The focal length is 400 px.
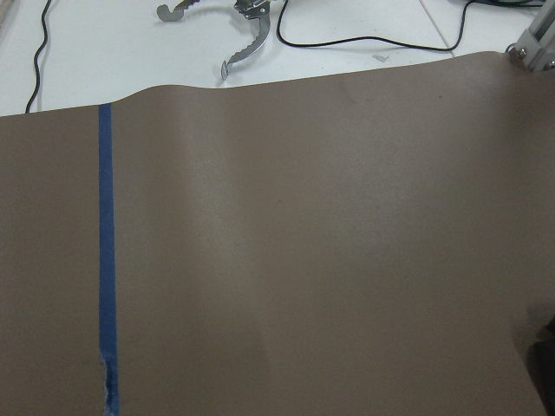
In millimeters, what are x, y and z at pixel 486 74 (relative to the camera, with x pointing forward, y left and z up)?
(362, -188, 123)

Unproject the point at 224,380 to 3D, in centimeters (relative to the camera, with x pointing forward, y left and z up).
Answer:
(23.3, 3.1, -9.9)

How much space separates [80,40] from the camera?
51.6cm

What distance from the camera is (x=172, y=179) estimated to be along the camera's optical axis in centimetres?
29.7

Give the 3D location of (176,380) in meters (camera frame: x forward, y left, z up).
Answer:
(0.233, 0.059, -0.098)

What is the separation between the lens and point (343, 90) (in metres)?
0.347

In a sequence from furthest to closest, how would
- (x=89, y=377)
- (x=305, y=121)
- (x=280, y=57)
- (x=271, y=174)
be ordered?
(x=280, y=57) → (x=305, y=121) → (x=271, y=174) → (x=89, y=377)

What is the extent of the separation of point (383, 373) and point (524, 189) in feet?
0.589

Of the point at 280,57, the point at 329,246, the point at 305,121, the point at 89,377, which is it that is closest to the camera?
the point at 89,377

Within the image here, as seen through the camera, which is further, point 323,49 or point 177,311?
point 323,49

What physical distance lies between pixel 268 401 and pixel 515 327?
16.1cm

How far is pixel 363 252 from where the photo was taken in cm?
27.5

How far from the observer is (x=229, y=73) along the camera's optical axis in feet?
1.632

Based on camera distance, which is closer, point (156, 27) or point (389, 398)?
point (389, 398)

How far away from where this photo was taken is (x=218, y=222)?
282mm

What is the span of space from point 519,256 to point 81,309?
29.1 centimetres

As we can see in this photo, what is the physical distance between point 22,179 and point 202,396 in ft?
0.663

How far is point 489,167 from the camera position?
31.3 centimetres

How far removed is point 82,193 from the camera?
289 millimetres

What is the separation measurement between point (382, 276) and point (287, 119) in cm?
14.7

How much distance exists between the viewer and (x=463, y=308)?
259 millimetres

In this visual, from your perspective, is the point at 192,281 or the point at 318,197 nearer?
the point at 192,281

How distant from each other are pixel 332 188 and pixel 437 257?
8.7cm
